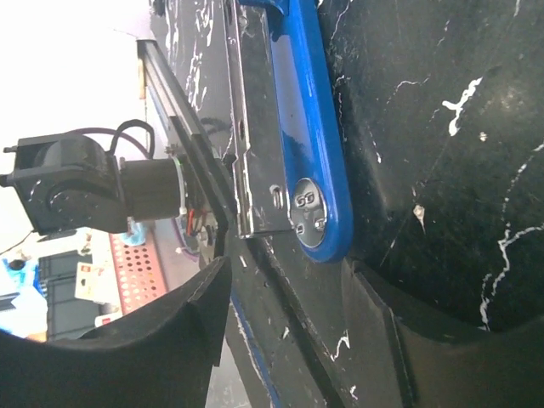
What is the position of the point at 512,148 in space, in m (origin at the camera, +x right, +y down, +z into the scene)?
(0.058, -0.013, 0.085)

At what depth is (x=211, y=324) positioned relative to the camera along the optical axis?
0.108 m

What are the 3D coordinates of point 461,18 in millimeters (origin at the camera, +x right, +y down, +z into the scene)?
(50, -49, 93)

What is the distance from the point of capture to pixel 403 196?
0.121 meters

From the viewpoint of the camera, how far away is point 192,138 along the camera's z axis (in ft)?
1.281

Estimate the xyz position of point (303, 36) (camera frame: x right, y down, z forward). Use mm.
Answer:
(12, -66, 145)

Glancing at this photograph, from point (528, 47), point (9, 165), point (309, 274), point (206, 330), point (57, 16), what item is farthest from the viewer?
point (57, 16)

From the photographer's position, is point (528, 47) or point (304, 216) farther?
point (304, 216)

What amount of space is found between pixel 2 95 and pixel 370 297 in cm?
63.8

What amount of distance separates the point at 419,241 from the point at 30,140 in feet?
1.130

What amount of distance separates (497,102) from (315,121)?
65 mm

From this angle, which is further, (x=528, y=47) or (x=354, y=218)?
(x=354, y=218)

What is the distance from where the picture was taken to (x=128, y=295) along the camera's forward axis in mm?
658

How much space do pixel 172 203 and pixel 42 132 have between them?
14.50 inches

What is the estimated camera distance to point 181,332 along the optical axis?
85 millimetres

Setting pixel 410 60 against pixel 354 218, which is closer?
pixel 410 60

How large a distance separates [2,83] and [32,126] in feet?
0.229

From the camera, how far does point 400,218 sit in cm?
12.3

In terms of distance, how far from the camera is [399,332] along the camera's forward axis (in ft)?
0.242

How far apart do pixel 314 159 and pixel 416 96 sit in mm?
43

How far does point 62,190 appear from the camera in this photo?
0.307m

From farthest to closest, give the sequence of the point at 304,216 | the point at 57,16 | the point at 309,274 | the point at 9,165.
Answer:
the point at 57,16 → the point at 9,165 → the point at 309,274 → the point at 304,216

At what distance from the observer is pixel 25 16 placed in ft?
1.648
